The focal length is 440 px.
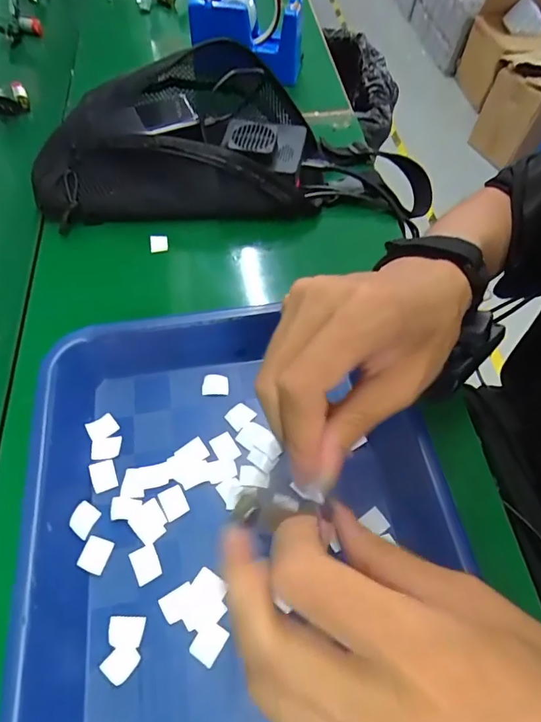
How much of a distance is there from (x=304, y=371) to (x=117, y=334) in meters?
0.20

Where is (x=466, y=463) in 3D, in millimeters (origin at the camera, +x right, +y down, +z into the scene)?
(158, 83, 356)

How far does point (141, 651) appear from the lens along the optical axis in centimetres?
24.2

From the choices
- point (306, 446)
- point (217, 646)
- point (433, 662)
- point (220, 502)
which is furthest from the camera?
point (220, 502)

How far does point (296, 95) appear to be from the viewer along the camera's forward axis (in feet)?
1.99

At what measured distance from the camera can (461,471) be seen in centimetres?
35.7

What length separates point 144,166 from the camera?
1.309ft

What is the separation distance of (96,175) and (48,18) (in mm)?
559

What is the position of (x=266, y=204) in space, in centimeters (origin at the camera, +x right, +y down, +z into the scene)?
(-0.4, -14.8, 42.1)

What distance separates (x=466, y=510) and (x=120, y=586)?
0.26 meters

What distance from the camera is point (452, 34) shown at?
2.03 metres

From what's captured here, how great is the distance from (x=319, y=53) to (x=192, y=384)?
50.7cm

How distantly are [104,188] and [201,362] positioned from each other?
7.97 inches

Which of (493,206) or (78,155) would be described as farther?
(78,155)

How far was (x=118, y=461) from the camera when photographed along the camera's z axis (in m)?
0.30

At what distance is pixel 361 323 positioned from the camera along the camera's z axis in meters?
0.17

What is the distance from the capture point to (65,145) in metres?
0.40

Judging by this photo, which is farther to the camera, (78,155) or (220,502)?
(78,155)

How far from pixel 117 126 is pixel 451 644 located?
449mm

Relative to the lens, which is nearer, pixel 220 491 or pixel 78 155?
pixel 220 491

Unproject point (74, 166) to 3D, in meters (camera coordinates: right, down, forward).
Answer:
(-0.182, -0.179, 0.408)

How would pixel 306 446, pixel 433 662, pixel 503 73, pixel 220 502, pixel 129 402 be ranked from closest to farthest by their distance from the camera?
pixel 433 662 < pixel 306 446 < pixel 220 502 < pixel 129 402 < pixel 503 73

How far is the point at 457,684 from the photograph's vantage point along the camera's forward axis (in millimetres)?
111
